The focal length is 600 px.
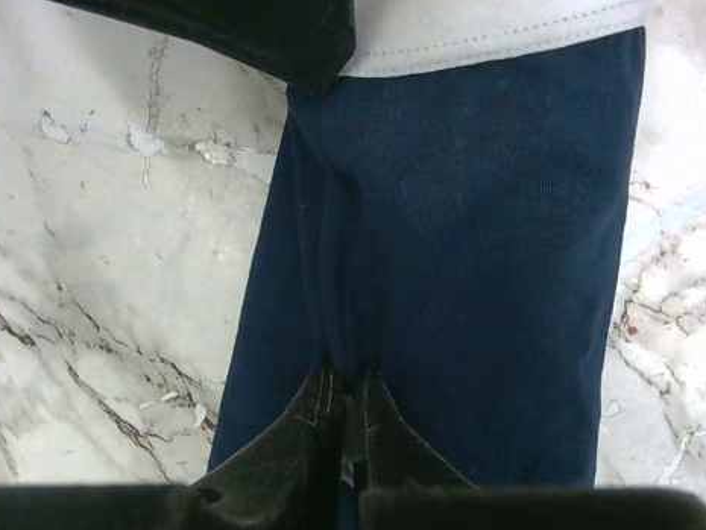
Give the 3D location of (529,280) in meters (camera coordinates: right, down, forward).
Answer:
(0.037, 0.003, 0.122)

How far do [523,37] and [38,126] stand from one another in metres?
0.120

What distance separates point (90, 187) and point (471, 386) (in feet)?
0.355

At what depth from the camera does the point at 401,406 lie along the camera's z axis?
0.137 m

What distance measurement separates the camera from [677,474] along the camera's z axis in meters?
0.149

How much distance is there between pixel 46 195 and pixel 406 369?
10.4 centimetres

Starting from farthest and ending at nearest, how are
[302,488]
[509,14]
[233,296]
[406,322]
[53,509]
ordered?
[233,296] → [406,322] → [509,14] → [302,488] → [53,509]

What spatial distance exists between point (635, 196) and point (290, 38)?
89 millimetres

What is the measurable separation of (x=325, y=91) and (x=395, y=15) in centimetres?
2.0

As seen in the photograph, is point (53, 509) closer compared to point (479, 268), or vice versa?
point (53, 509)

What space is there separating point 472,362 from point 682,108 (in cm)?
7.6

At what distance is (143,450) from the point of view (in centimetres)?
16.7

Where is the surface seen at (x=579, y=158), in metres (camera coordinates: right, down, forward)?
(0.045, -0.021, 0.117)

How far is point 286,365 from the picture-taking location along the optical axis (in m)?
0.142

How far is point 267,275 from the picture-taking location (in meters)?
0.144

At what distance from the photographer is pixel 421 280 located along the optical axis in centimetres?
12.8

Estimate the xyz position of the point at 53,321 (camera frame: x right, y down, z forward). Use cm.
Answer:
(-8.2, 1.6, 16.4)

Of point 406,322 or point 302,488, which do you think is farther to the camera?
point 406,322

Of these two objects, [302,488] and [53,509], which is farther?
[302,488]

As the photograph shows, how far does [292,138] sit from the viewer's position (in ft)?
0.447

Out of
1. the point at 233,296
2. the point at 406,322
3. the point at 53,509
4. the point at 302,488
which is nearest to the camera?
the point at 53,509

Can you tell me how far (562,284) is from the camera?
0.122m

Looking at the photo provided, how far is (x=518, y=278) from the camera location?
123 mm
